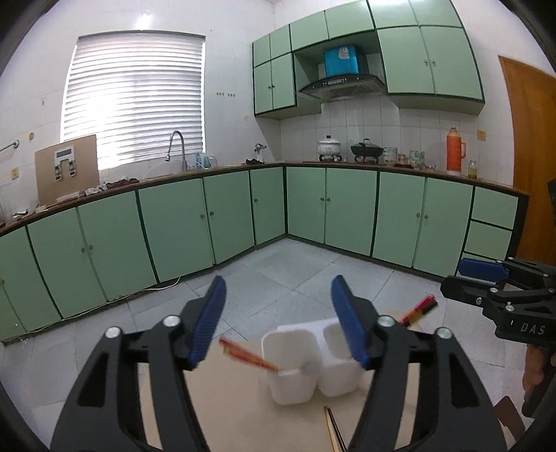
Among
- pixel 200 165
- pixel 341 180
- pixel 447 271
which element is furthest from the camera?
pixel 200 165

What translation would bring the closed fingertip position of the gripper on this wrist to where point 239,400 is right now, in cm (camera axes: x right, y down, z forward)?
(-6.3, 23.6, 12.2)

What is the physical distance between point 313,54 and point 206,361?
2.474 meters

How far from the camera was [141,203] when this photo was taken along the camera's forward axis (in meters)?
1.152

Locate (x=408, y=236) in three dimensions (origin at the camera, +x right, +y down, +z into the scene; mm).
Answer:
(935, 62, 1353)

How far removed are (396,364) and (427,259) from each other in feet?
5.304

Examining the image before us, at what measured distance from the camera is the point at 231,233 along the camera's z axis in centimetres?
171.0

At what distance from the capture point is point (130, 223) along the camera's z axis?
1117mm

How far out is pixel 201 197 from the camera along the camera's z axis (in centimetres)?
144.4

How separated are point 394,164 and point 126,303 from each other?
7.185 ft

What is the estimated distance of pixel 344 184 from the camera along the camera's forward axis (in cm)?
162.5

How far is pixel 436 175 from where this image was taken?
1089mm

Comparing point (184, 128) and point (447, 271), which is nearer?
point (447, 271)

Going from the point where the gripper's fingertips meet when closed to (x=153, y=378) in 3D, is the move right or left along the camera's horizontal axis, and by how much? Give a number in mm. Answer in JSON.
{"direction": "left", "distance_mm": 40}

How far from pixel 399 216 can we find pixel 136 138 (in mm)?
2209

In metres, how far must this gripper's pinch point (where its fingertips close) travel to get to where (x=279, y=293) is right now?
1.270

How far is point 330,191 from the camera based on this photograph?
1.744 metres

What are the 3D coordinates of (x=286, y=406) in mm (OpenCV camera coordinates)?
(11, 272, 241)

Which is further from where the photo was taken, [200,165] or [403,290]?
[200,165]

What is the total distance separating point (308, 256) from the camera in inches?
71.95

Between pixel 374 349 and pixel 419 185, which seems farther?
pixel 419 185

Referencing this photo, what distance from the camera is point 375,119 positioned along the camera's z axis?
5.714ft

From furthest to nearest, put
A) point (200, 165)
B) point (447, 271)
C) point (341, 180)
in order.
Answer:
1. point (200, 165)
2. point (341, 180)
3. point (447, 271)

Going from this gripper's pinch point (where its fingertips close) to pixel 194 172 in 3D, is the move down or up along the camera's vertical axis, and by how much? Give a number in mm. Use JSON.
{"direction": "up", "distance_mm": 421}

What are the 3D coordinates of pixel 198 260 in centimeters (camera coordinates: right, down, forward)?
(-60.9, 24.4, 152.9)

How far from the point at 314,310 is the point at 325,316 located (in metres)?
0.078

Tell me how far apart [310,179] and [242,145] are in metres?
0.937
